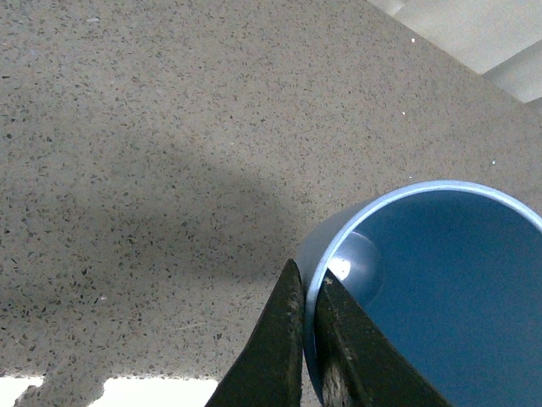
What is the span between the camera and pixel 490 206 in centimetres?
9.7

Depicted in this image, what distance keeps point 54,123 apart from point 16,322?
11.0 cm

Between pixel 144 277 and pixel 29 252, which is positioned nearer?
pixel 29 252

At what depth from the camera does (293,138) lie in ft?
0.930

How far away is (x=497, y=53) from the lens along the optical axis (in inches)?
16.60

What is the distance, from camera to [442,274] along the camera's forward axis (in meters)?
0.138

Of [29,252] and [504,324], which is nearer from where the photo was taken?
[504,324]

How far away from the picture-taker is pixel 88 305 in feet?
0.619

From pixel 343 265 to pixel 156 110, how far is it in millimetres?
159

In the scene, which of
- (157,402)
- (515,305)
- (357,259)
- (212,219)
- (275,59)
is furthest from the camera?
(275,59)

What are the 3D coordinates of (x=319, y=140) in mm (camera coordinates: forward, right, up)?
(297, 41, 54)

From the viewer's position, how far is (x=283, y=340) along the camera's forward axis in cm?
6.8

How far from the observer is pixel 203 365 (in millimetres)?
211

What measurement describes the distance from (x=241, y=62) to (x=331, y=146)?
10.2 centimetres

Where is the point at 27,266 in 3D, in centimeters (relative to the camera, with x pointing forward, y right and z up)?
(17.9, -12.8, -3.3)

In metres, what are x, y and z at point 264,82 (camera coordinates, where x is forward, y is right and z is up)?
(0.281, -0.006, 0.097)

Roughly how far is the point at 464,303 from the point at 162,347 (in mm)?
163

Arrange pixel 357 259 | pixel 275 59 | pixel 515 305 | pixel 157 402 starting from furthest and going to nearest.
pixel 275 59
pixel 157 402
pixel 357 259
pixel 515 305

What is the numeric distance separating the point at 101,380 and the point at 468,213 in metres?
0.195

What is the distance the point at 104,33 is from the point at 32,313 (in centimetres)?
17.6

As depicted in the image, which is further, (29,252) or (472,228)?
(29,252)

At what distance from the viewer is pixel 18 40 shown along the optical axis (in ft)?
0.660

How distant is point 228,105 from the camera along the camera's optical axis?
0.261 m
